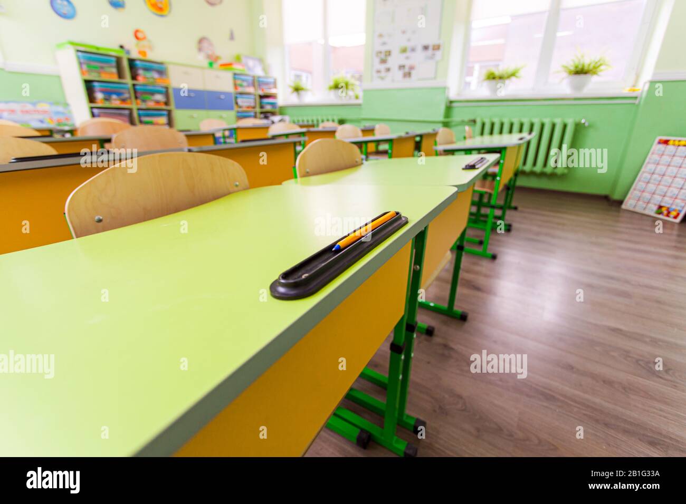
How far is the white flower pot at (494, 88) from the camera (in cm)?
442.2
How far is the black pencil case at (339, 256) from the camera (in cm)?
42.9
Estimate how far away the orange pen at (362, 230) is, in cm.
55.1
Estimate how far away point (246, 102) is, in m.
5.91
